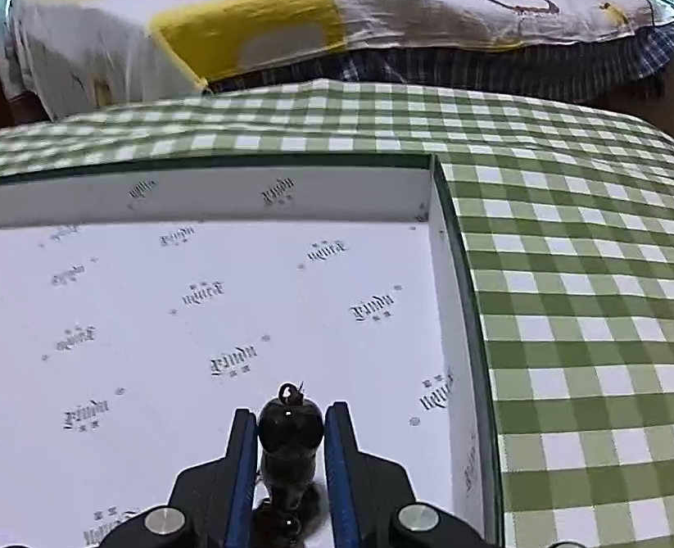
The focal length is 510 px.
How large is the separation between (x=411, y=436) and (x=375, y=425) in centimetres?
1.2

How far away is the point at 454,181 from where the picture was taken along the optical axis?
0.272 meters

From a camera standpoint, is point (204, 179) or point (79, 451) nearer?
point (79, 451)

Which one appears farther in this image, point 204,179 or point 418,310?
point 204,179

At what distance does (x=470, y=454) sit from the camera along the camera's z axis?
0.129 metres

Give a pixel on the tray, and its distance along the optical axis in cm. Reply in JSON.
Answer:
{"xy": [181, 194], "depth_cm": 24.7}

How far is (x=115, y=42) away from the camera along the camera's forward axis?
19.67 inches

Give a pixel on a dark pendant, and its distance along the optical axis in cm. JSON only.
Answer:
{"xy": [291, 447], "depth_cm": 10.8}

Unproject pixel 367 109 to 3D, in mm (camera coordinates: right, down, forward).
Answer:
(27, -139, 408)

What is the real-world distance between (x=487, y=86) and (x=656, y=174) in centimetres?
46.3

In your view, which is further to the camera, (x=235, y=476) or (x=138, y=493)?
(x=138, y=493)

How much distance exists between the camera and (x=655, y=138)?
1.289 feet

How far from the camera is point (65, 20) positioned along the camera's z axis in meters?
0.711

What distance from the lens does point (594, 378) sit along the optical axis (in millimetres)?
172

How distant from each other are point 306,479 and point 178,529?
0.053m

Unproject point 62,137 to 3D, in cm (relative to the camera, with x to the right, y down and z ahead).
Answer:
(-23.4, -12.2, 37.7)

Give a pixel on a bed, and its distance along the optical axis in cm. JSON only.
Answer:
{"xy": [345, 10], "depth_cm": 52.0}

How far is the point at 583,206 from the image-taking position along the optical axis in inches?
10.27

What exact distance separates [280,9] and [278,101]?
0.144 m

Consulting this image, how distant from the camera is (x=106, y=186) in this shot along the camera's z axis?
24.5 cm

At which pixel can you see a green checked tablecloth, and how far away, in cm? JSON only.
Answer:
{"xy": [671, 354], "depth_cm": 17.8}
